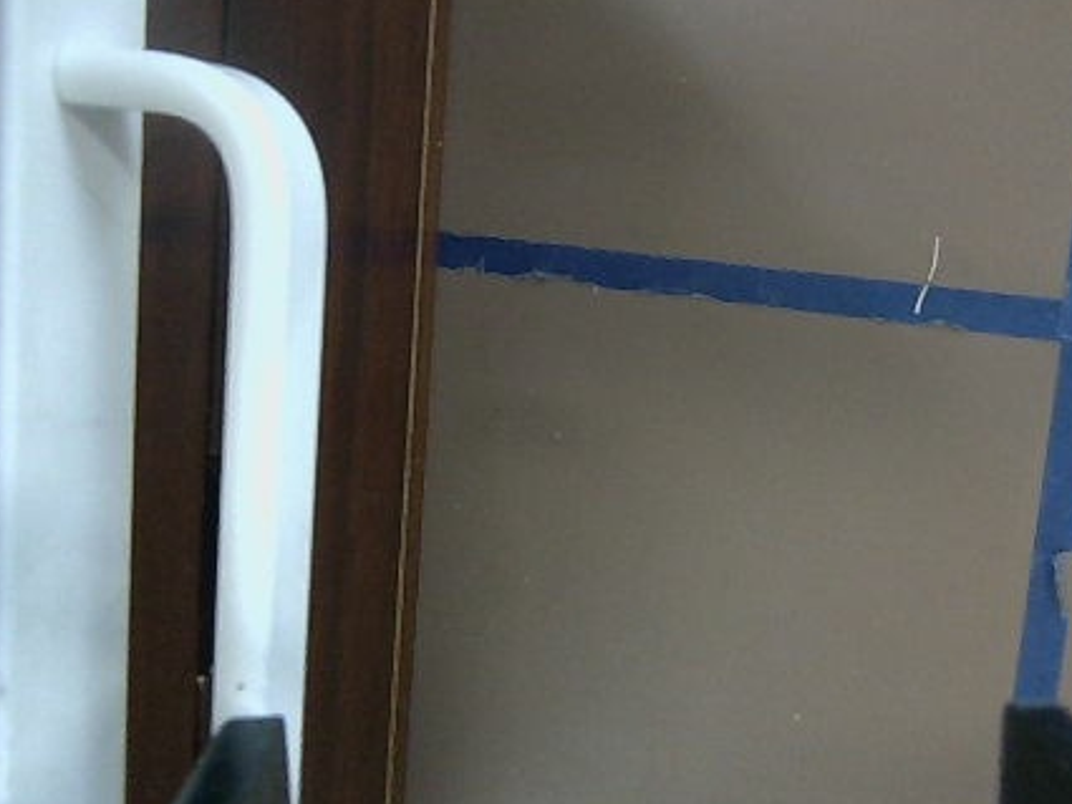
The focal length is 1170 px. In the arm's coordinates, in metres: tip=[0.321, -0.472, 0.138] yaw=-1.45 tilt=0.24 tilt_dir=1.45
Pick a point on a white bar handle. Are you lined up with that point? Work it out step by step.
White bar handle: at (278, 359)
Where the gripper would land: (725, 516)
Error right in the image: about -0.039 m
Error up in the image: about 0.055 m
Image right, in the arm's axes = (cos(yaw), sin(yaw)) = (cos(-1.45), sin(-1.45)) = (0.121, -0.993)
Image up, in the arm's axes = (-sin(yaw), cos(yaw)) = (0.993, 0.121)
Move = error right * image right + error up * image up = -0.039 * (0.121, -0.993) + 0.055 * (0.993, 0.121) = (0.050, 0.045) m
Goal = tip + move = (0.321, -0.472) + (0.050, 0.045) = (0.371, -0.427) m
Length of the move = sqrt(0.050^2 + 0.045^2) = 0.067 m
Lined up (within 0.02 m)? 0.067 >= 0.02, so no
